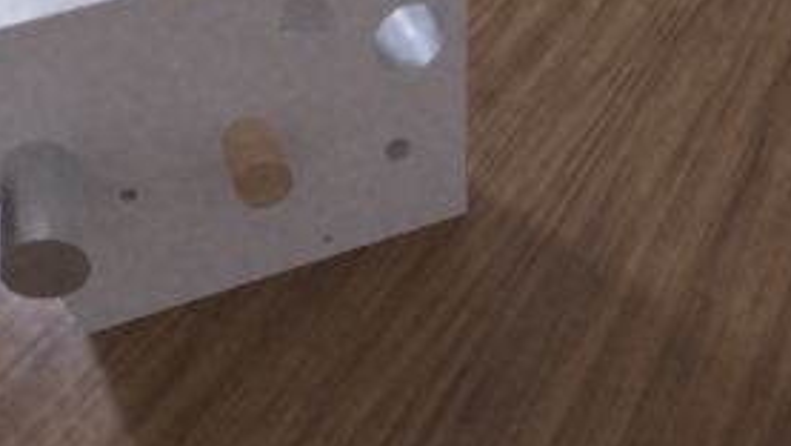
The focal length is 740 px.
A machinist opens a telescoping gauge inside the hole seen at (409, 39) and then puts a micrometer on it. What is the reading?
About 2.4 cm.
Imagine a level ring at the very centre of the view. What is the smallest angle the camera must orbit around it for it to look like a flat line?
About 47 degrees.
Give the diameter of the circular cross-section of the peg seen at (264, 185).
About 1.8 cm.
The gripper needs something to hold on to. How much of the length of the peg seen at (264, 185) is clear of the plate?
About 2.3 cm.
